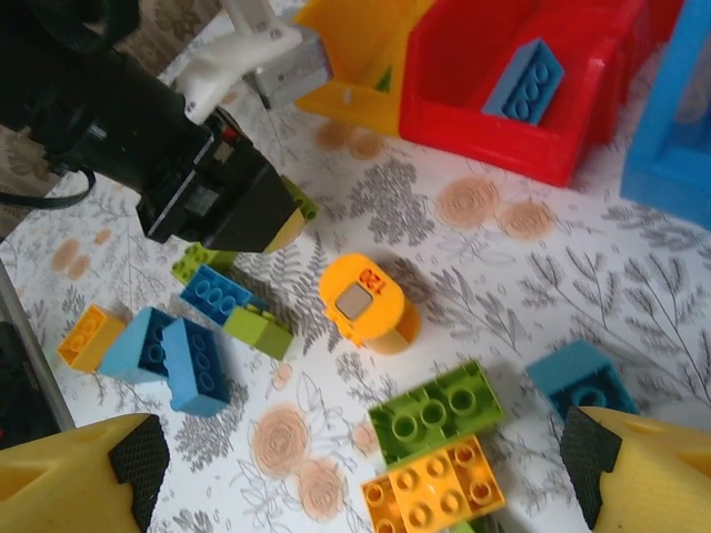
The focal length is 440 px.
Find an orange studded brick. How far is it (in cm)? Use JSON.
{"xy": [433, 498], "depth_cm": 19.9}
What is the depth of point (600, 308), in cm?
22.7
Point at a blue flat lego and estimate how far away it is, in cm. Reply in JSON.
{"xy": [523, 81], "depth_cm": 27.9}
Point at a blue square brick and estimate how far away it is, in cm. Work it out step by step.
Pixel: (578, 382)
Opposite edges: (551, 404), (616, 370)
Apparent size = √((616 − 551)² + (404 − 370)²) = 73 px
Physical size ≈ 3.1 cm
Depth = focal length × physical size / apparent size = 440 × 3.1 / 73 = 18.7 cm
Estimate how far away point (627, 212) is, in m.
0.244
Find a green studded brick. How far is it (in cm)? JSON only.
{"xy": [438, 413], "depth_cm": 21.8}
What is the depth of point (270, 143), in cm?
41.0
